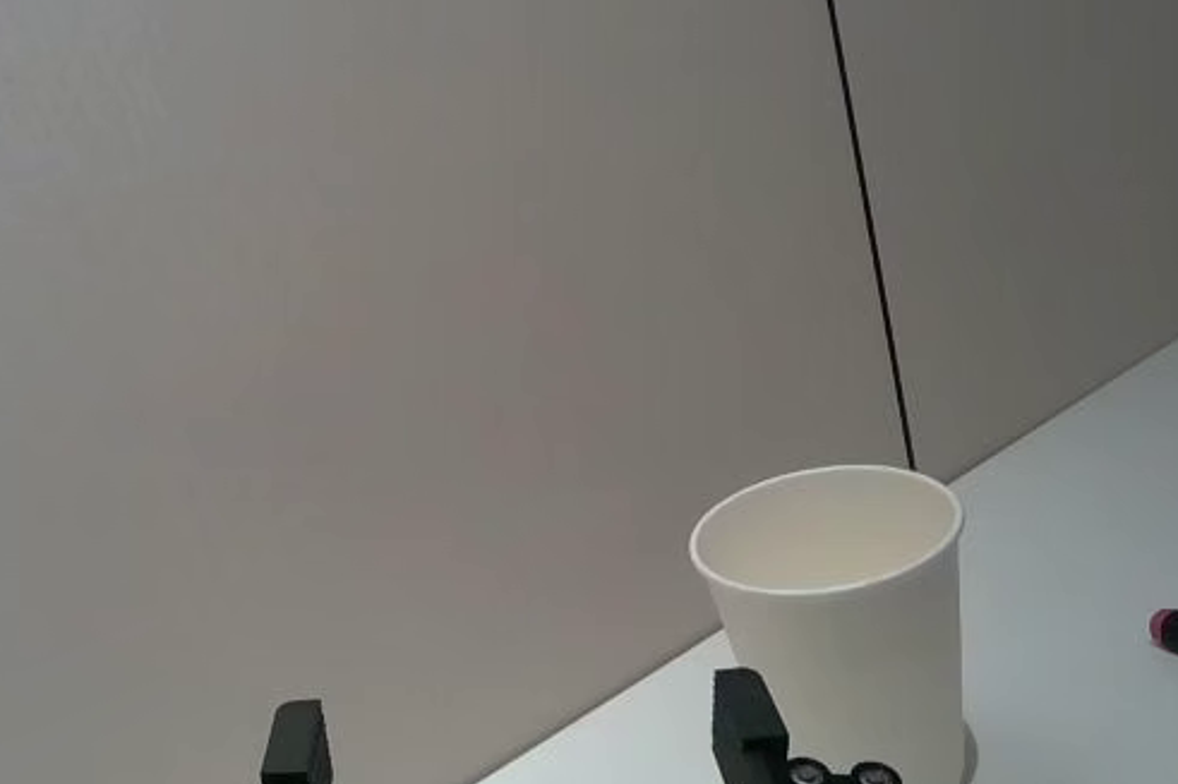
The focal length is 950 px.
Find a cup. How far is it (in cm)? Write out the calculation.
Pixel: (838, 636)
Endpoints: (736, 657), (961, 650)
Span in the image = sqrt((961 - 736)^2 + (657 - 650)^2) = 225 px
Real span ≈ 6.9 cm
Depth = focal length * real span / span in the image = 950 * 6.9 / 225 = 29.1 cm
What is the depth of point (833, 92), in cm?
45.6
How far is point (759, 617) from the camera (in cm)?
28.8
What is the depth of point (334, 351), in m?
0.357
